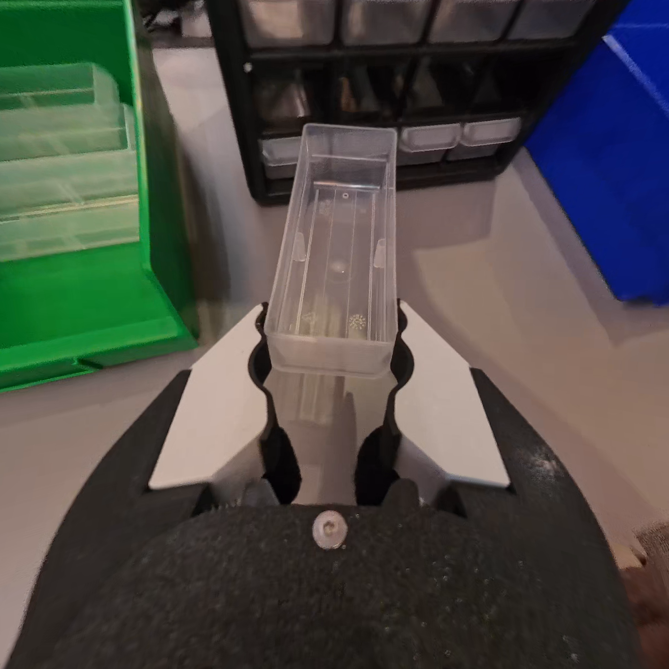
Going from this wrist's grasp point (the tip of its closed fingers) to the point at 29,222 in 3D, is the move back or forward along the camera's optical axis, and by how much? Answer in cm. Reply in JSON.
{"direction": "forward", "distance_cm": 4.4}

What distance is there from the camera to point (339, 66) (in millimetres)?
185

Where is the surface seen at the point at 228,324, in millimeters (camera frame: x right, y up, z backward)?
(-86, 8, -229)

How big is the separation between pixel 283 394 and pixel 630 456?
10.95 inches

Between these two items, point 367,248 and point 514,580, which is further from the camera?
point 367,248

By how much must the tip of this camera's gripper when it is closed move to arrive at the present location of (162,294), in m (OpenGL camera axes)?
(-0.087, 0.006, 0.011)

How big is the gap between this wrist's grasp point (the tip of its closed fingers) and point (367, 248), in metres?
0.041

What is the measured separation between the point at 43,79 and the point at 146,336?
0.282 meters

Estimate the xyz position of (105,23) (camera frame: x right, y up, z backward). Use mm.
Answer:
(-192, 260, -235)

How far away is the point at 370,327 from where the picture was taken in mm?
146

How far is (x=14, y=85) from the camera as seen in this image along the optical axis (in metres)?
0.248

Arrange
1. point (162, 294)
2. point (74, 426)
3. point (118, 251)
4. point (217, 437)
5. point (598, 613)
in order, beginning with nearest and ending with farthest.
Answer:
point (598, 613) → point (217, 437) → point (162, 294) → point (74, 426) → point (118, 251)

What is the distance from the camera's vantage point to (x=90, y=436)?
193 mm

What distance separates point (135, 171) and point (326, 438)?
273 mm

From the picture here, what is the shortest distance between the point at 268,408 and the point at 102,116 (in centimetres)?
32.4

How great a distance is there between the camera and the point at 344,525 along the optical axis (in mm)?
51

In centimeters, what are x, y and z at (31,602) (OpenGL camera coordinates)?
(-4.8, -4.3, -4.5)

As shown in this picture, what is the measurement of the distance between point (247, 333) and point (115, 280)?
0.195 m

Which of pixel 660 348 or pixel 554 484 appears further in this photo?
pixel 660 348

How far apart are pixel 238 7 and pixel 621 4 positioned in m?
0.239

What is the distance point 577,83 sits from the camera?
26.3 centimetres

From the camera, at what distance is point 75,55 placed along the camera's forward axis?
0.808 feet

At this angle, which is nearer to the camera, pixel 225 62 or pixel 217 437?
pixel 217 437

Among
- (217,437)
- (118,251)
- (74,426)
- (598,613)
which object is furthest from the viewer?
(118,251)

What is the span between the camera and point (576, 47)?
0.669 ft

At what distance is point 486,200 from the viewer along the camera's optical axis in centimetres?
30.0

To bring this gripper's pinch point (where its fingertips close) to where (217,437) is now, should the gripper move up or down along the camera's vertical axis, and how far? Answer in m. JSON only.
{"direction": "down", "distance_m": 0.040}
